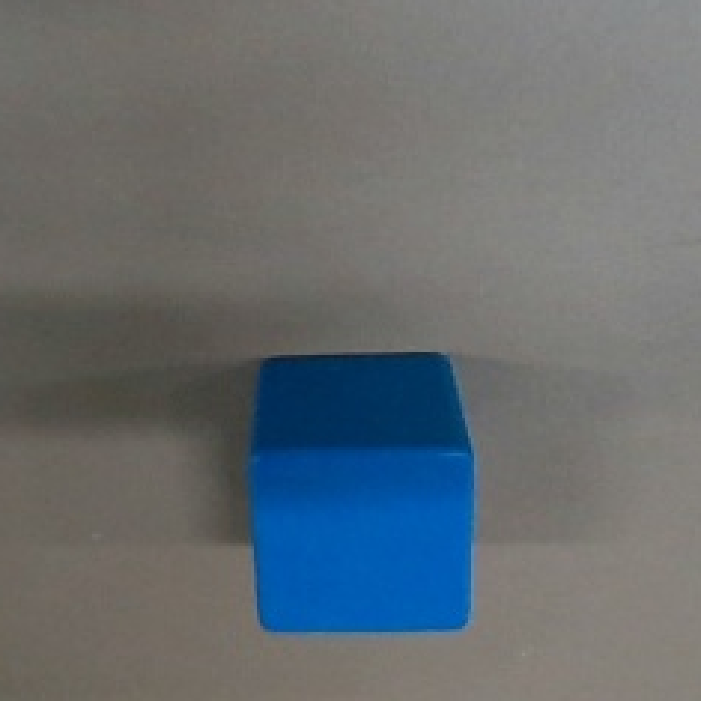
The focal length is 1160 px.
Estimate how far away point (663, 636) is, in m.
0.325
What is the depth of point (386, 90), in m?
0.269
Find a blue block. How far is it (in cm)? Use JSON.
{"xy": [362, 439], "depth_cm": 26.1}
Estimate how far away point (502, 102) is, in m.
0.268
